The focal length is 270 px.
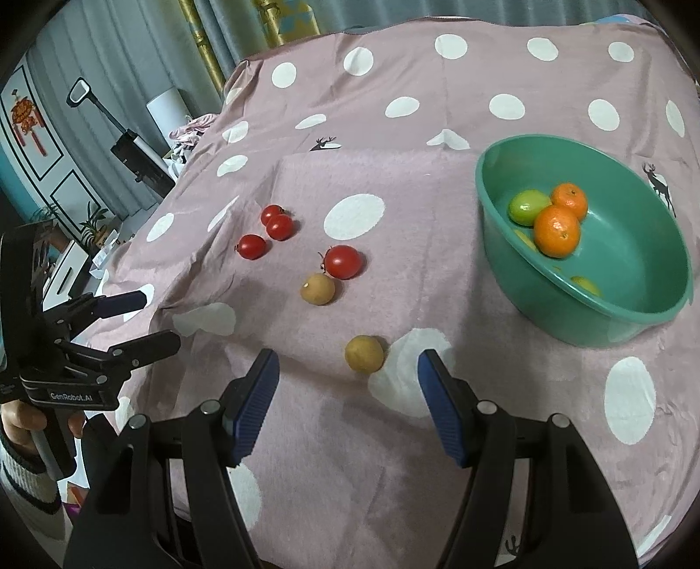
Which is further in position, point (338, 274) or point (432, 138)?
point (432, 138)

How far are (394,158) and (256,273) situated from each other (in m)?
0.206

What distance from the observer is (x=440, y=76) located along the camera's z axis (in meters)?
0.382

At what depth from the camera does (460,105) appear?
1.228 feet

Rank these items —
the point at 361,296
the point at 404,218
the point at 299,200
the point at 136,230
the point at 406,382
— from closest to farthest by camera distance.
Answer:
1. the point at 406,382
2. the point at 361,296
3. the point at 404,218
4. the point at 299,200
5. the point at 136,230

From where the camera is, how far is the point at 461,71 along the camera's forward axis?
14.25 inches

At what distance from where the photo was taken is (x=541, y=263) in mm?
111

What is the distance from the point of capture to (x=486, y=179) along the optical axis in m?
0.179

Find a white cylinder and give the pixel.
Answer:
(168, 111)

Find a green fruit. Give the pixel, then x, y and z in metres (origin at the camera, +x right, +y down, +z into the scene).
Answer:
[527, 206], at (0.161, -0.072, 0.200)

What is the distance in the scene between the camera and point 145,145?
0.933 meters

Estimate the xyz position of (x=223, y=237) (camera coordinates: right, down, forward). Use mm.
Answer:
(-152, -58, 289)

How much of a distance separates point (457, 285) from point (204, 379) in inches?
7.82

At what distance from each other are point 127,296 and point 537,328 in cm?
34.7

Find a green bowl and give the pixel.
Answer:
(647, 301)

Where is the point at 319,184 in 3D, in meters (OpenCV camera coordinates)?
(-0.041, -0.130, 0.323)

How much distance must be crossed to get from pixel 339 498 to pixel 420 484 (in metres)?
0.049

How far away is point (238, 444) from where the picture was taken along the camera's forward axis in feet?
0.209

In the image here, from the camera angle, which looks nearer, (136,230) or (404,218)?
(404,218)

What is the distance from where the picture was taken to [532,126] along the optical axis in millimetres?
313
